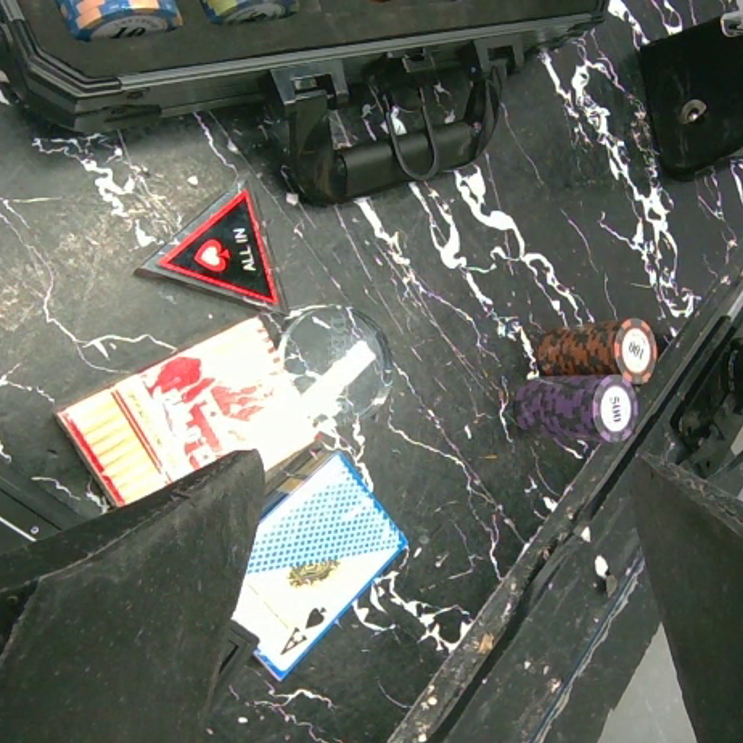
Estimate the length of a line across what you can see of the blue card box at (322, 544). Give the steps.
Physical size ≈ 8.4 cm
Edges: (245, 627), (370, 494)
Size in the image = sqrt((370 - 245)^2 + (627 - 494)^2) = 183 px
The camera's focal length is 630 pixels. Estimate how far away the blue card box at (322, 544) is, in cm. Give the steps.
Depth = focal length * physical size / size in the image = 630 * 8.4 / 183 = 28.9 cm
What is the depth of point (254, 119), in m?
0.311
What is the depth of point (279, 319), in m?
0.315
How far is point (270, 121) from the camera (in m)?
0.315
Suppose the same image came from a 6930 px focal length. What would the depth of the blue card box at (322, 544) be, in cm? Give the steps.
Depth = focal length * physical size / size in the image = 6930 * 8.4 / 183 = 318.1 cm
